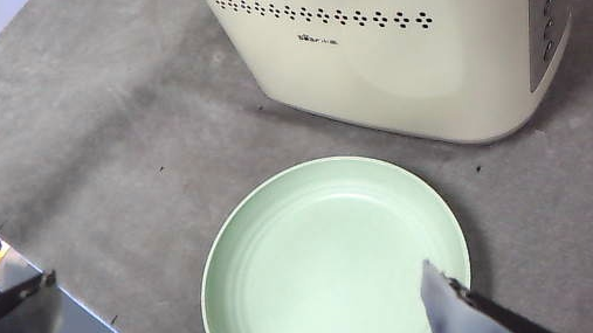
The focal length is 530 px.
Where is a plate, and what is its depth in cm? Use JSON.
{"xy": [316, 325], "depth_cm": 39.4}
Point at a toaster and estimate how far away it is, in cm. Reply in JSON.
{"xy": [428, 29], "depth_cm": 31.1}
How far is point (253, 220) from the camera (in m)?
0.446
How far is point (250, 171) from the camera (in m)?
0.496
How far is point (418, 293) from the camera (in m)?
0.375
